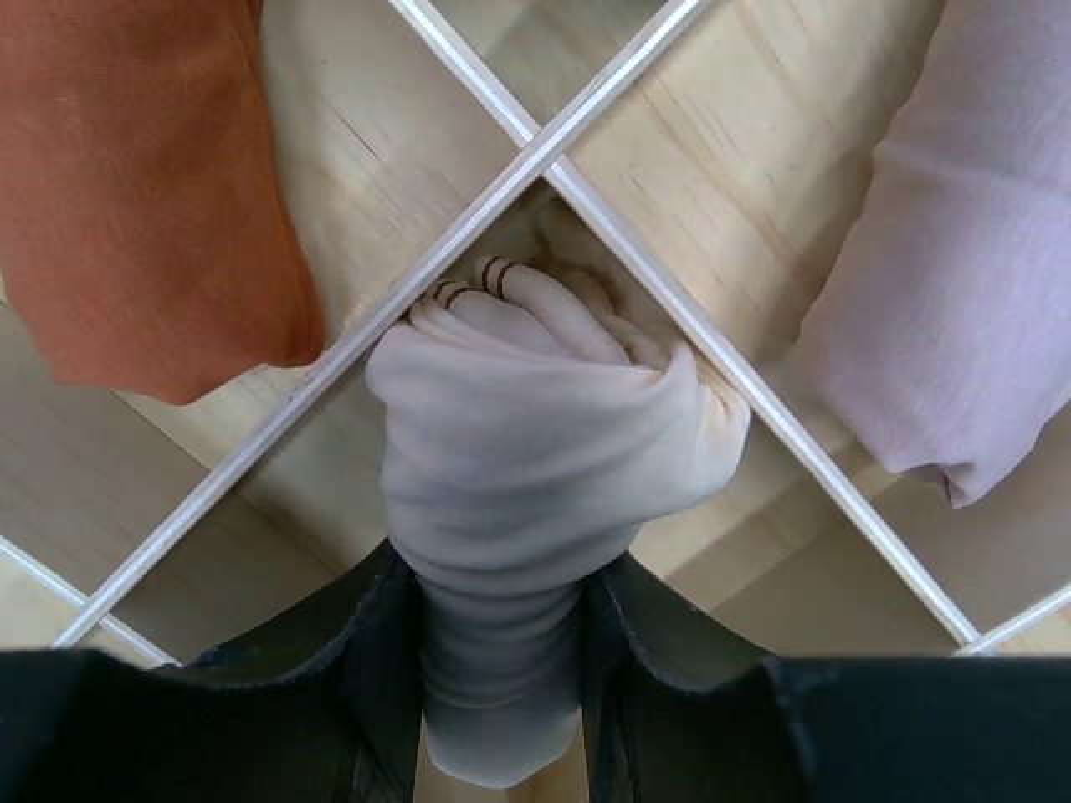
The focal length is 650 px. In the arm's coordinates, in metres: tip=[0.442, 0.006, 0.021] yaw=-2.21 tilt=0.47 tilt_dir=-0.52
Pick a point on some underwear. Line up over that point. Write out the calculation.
Underwear: at (536, 454)
Going straight down, the gripper lands at: (510, 514)
Gap right in the image ≈ 0.009 m
Gap up in the image ≈ 0.038 m
Image right, in the arm's axes = (cos(yaw), sin(yaw)) = (cos(-2.21), sin(-2.21)) = (-0.597, -0.803)
Image up, in the arm's axes = (-sin(yaw), cos(yaw)) = (0.803, -0.597)
Move = gap right × image right + gap up × image up = 0.009 × (-0.597, -0.803) + 0.038 × (0.803, -0.597) = (0.025, -0.030) m
Target = tip + move = (0.442, 0.006) + (0.025, -0.030) = (0.467, -0.024) m
Length of the move = √(0.025² + (-0.030)²) = 0.039 m
Lined up before moving (within 0.02 m)? 0.039 ≥ 0.02, so no
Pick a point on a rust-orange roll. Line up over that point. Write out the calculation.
Rust-orange roll: at (134, 184)
Going straight down, the gripper lands at: (510, 514)
Gap right in the image ≈ -0.049 m
Gap up in the image ≈ 0.072 m
Image right, in the arm's axes = (cos(yaw), sin(yaw)) = (cos(-2.21), sin(-2.21)) = (-0.597, -0.803)
Image up, in the arm's axes = (-sin(yaw), cos(yaw)) = (0.803, -0.597)
Move = gap right × image right + gap up × image up = -0.049 × (-0.597, -0.803) + 0.072 × (0.803, -0.597) = (0.087, -0.004) m
Target = tip + move = (0.442, 0.006) + (0.087, -0.004) = (0.529, 0.002) m
Length of the move = √(0.087² + (-0.004)²) = 0.087 m
Lined up before moving (within 0.02 m)? 0.087 ≥ 0.02, so no
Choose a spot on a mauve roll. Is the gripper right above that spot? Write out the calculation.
Mauve roll: at (988, 251)
Going straight down, the gripper lands at: (510, 514)
Gap right in the image ≈ 0.074 m
Gap up in the image ≈ 0.064 m
Image right, in the arm's axes = (cos(yaw), sin(yaw)) = (cos(-2.21), sin(-2.21)) = (-0.597, -0.803)
Image up, in the arm's axes = (-sin(yaw), cos(yaw)) = (0.803, -0.597)
Move = gap right × image right + gap up × image up = 0.074 × (-0.597, -0.803) + 0.064 × (0.803, -0.597) = (0.007, -0.098) m
Target = tip + move = (0.442, 0.006) + (0.007, -0.098) = (0.449, -0.092) m
Length of the move = √(0.007² + (-0.098)²) = 0.098 m
Lined up (within 0.02 m)? 0.098 ≥ 0.02, so no
